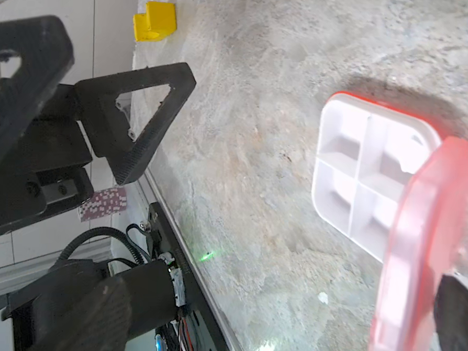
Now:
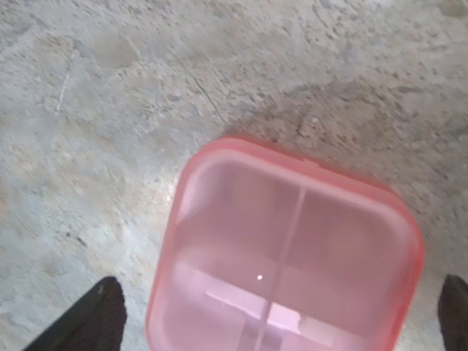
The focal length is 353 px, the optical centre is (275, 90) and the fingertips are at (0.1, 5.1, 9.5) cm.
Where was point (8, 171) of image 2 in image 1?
[262, 121]
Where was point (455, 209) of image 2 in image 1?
out of view
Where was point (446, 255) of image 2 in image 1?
out of view
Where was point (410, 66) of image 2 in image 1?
[450, 31]
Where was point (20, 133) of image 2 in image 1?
[265, 101]
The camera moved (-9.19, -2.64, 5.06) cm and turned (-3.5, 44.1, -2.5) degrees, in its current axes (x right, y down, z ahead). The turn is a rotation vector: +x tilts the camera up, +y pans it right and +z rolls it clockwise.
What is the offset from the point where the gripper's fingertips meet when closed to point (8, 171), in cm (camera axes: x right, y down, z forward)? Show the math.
Match in image 1: (262, 121)
Lens distortion: small
With the camera's turn undone = (262, 121) rotated by (3.5, -44.1, 2.5) degrees = (-94, 98)
Parallax in x = -94 − 8 = -102 px
Pixels from centre = -94 − 275 = -369 px
Depth = (focal length × move right − pixels from centre × move ahead) ÷ parallax = (353 × (-9.19) − (-369) × 5.06) ÷ (-102) = (-3244.07 − (-1867.14)) ÷ (-102) = -1376.93 ÷ (-102) = 13.5 cm
Right of the camera ≈ -10.2 cm
Down from the camera ≈ 2.8 cm
Offset = (right, down, depth) − fingertips = (-10.2, 2.8, 13.5) − (0.1, 5.1, 9.5) = (-10.3, -2.3, 4.0) cm
Would the fingertips close on that exact spot? no
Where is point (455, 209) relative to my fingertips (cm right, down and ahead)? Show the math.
Match in image 1: out of view, so can't triangulate
Depth by eye ≈ 11.1 cm
Right of the camera ≈ 5.7 cm
Down from the camera ≈ 3.5 cm
Offset = (right, down, depth) − fingertips = (5.7, 3.5, 11.1) − (0.1, 5.1, 9.5) = (5.6, -1.6, 1.6) cm
Would the fingertips close on that exact spot? no
